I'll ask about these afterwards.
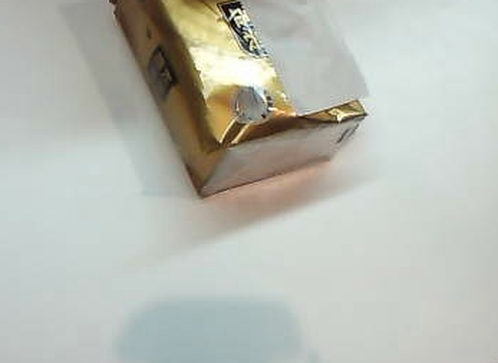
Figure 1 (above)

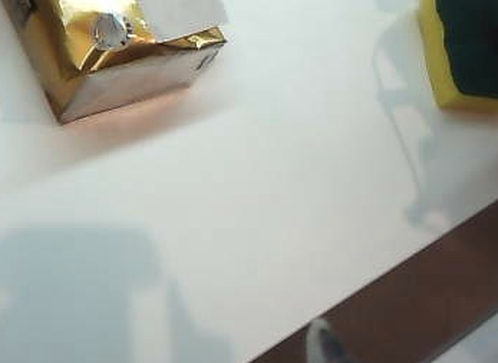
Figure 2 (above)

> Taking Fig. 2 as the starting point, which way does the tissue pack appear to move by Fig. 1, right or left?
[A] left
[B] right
[B] right
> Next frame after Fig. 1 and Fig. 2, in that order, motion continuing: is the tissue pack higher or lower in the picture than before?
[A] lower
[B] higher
[B] higher
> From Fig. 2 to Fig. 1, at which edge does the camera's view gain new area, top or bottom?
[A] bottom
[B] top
[B] top
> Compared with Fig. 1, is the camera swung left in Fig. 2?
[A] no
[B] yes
[A] no
